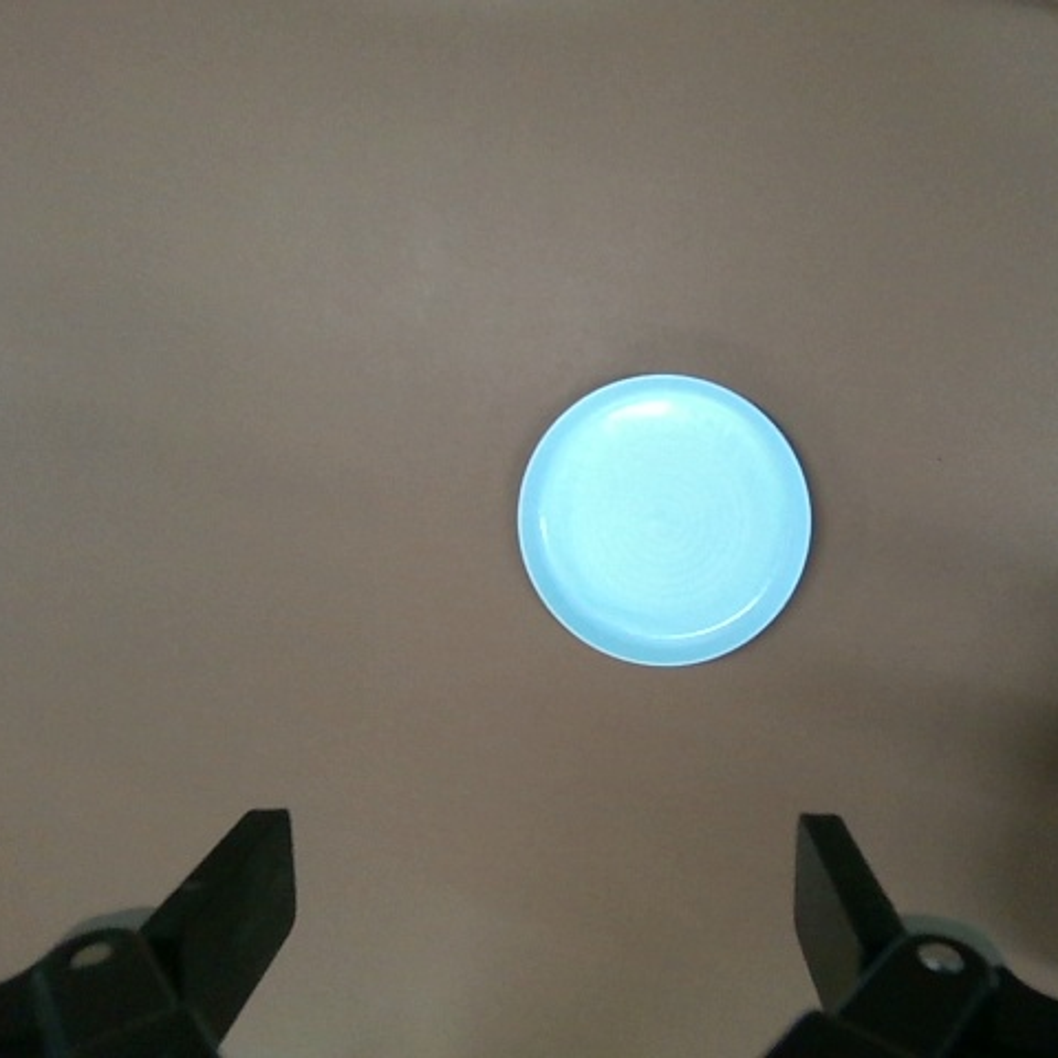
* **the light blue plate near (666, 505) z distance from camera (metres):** 0.55
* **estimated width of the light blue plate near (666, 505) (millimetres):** 185
